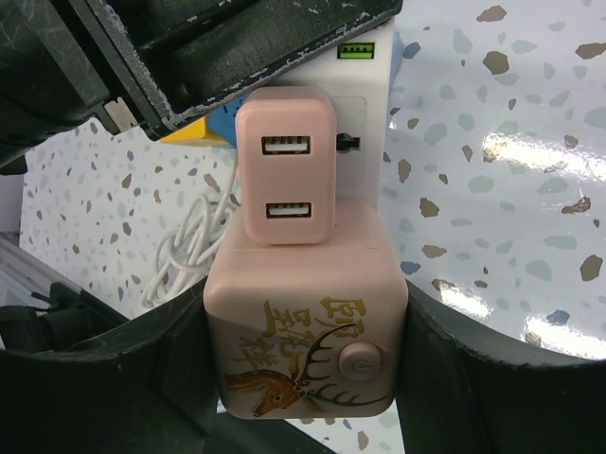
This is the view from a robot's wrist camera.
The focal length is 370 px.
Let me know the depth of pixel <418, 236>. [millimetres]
336 mm
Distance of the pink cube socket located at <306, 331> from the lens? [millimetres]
103 mm
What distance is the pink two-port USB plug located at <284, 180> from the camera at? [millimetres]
103 mm
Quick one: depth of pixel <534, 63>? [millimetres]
283 mm
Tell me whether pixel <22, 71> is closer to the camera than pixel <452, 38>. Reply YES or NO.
YES
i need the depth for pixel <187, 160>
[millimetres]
461 mm
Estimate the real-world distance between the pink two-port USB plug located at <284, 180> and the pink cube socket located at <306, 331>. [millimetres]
42 mm
